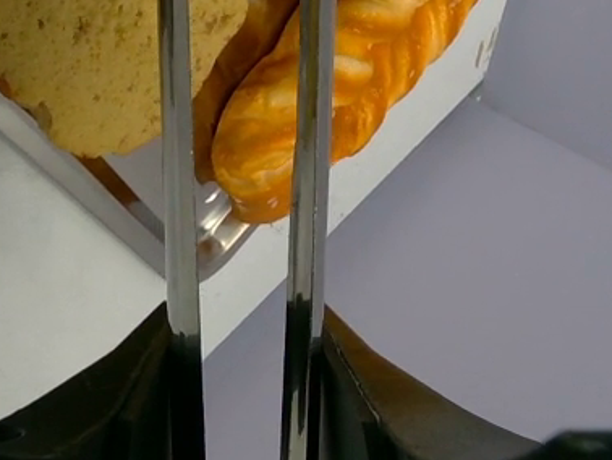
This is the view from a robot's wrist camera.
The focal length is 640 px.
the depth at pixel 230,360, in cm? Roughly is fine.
49

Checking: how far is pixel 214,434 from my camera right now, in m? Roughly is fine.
0.46

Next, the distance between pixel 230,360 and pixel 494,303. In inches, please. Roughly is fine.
8

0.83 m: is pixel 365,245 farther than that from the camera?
No

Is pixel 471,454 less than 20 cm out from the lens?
Yes

